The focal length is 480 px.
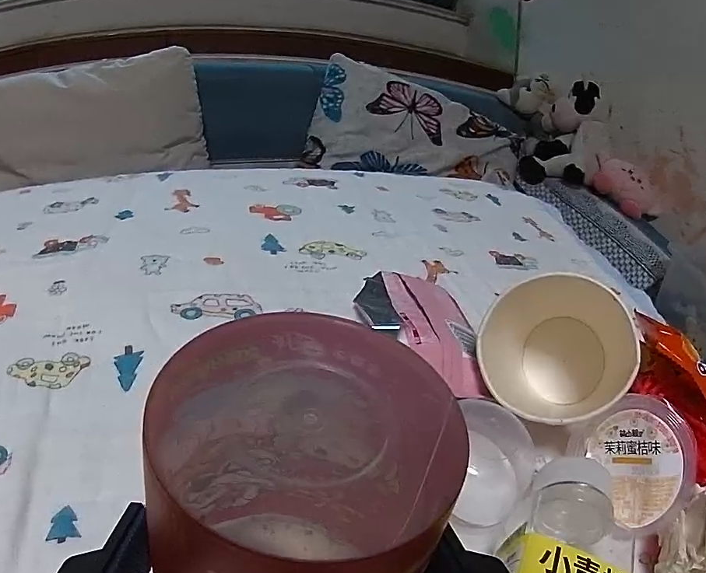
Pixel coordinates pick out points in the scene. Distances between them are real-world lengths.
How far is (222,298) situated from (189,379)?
22.3 cm

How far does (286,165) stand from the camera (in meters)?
1.200

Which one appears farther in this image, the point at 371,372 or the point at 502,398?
the point at 502,398

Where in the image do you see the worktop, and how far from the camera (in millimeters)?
[95,296], 274 millimeters

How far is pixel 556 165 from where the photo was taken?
1276mm

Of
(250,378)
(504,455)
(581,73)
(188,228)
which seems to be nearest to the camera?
(250,378)

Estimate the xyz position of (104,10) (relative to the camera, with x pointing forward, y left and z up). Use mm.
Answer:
(1383, 829, 1080)

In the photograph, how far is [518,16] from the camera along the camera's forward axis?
142.1 centimetres

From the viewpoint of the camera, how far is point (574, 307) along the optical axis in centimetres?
20.3

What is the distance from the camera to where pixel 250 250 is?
0.348m

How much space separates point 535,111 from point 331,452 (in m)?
1.530

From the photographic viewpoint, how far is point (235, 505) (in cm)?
5.8

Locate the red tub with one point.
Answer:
[301,506]

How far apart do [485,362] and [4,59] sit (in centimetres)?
153.9

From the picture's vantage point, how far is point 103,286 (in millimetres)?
283

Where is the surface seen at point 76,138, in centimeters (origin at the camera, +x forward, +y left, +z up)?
(87.5, 56.6, 34.9)

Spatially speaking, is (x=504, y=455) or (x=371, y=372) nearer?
(x=371, y=372)

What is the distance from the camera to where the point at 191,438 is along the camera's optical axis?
2.59 inches

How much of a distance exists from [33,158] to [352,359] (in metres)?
1.054
